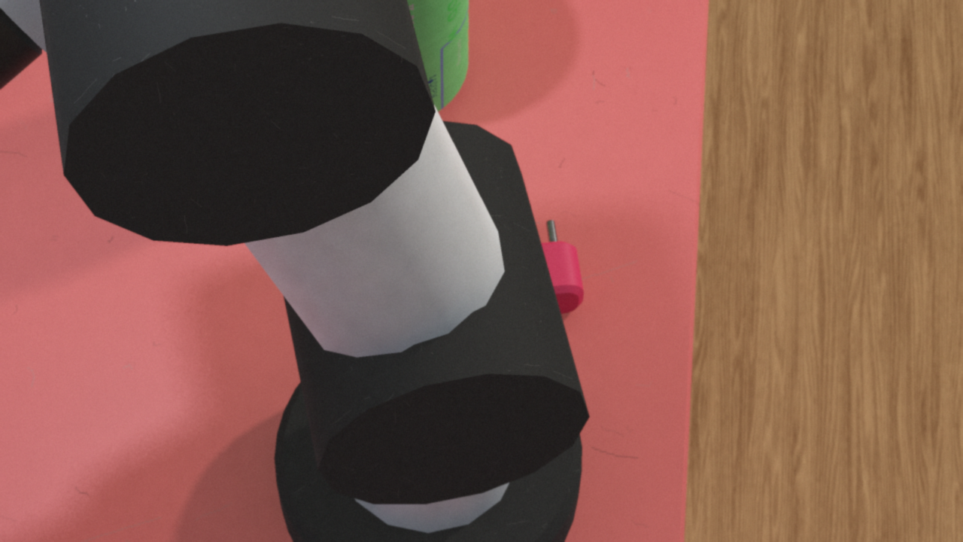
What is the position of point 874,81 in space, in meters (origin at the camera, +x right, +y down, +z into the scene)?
(0.416, -0.200, 2.101)

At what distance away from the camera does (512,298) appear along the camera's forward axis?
709 millimetres

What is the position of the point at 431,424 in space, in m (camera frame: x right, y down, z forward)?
(-0.018, 0.055, 0.709)

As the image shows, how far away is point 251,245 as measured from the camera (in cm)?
63.8

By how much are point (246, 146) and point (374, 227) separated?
0.091m

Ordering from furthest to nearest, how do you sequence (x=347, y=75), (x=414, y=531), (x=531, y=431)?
(x=414, y=531) > (x=531, y=431) > (x=347, y=75)

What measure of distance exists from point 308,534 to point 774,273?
1.207 m

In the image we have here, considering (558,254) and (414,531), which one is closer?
(414,531)

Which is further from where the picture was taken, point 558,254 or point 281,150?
point 558,254

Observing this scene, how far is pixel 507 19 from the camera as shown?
1.016 m

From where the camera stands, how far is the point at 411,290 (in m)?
0.661

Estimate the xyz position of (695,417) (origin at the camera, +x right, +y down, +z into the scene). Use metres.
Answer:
(0.205, 0.140, 1.897)

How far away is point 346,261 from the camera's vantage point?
63.2 cm

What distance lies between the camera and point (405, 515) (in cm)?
82.3

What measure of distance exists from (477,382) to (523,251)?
0.211 ft

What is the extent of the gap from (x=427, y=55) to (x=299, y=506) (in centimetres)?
22.8

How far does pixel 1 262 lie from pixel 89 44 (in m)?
0.449

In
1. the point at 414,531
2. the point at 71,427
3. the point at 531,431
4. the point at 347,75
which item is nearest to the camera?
the point at 347,75

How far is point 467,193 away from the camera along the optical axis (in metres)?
0.672

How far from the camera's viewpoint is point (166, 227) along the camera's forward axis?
0.563 metres

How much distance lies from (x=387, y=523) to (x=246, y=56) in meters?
0.368

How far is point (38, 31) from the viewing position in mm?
638
